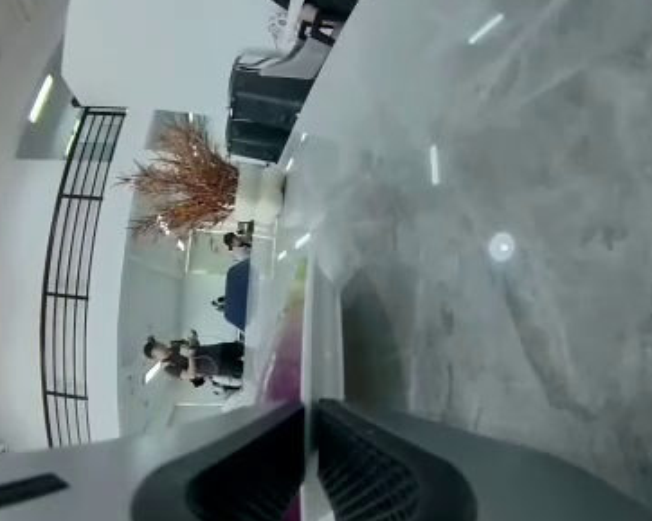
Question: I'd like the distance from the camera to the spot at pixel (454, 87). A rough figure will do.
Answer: About 10 cm from the camera.

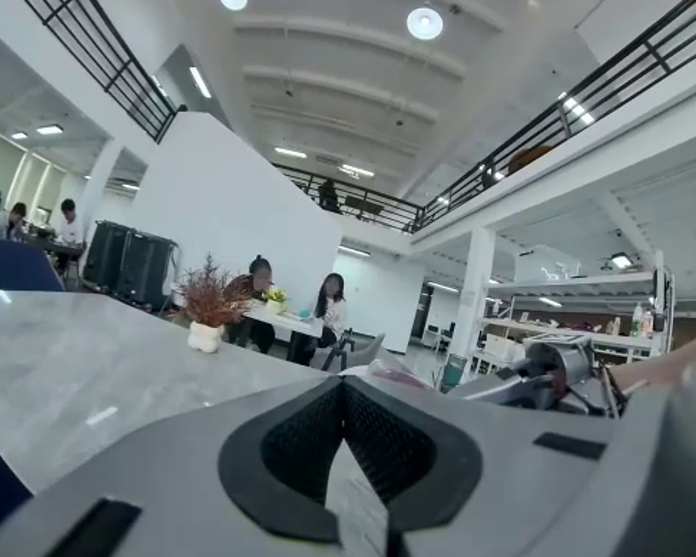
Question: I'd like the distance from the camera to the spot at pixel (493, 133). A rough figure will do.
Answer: About 415 cm from the camera.

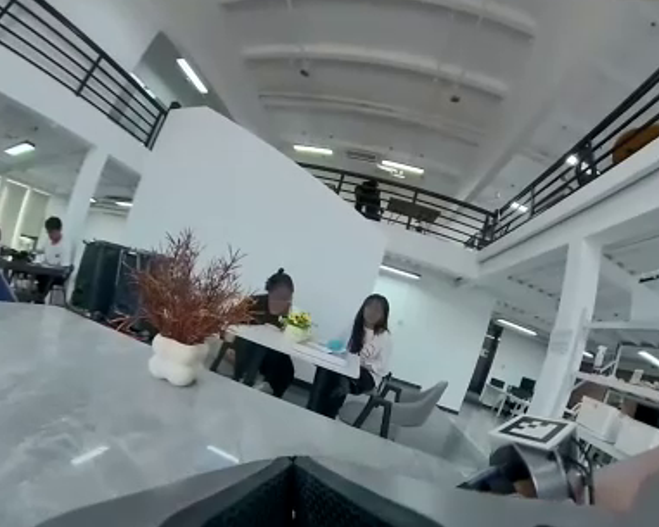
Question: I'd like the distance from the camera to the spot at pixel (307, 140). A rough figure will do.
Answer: About 768 cm from the camera.

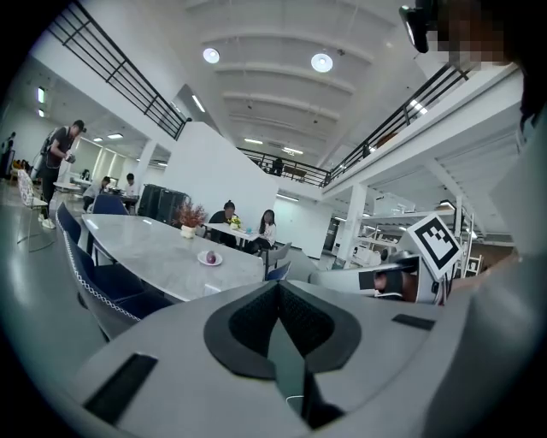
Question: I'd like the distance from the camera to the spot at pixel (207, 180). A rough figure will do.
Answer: About 337 cm from the camera.

